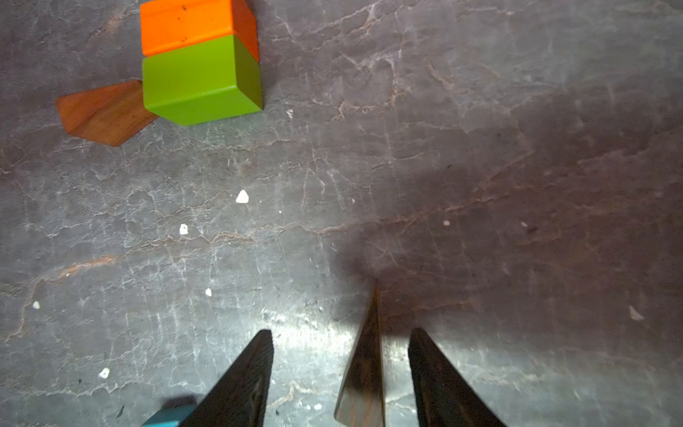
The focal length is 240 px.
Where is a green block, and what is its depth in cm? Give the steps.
Pixel: (202, 79)
Endpoints: (143, 93), (259, 70)
Size in pixels = √((259 − 143)² + (93 − 70)²) = 118 px
Real size ≈ 6.8 cm
Depth = focal length × real size / size in pixels = 240 × 6.8 / 118 = 13.8 cm
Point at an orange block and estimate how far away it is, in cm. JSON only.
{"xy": [179, 22], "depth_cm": 13.6}
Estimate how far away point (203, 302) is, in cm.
16.0
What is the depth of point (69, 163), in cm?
18.6
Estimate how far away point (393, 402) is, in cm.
13.5
